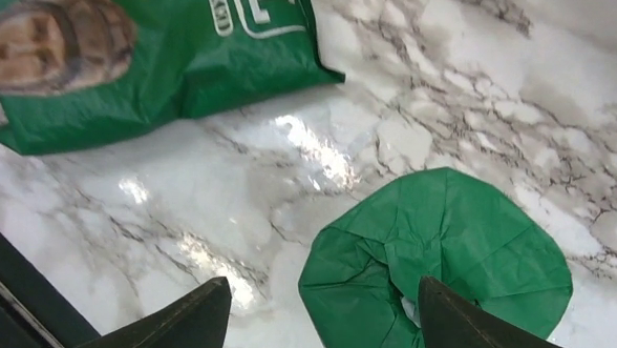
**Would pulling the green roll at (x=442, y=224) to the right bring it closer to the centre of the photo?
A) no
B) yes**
A) no

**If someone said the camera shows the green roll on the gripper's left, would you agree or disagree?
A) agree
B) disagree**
B) disagree

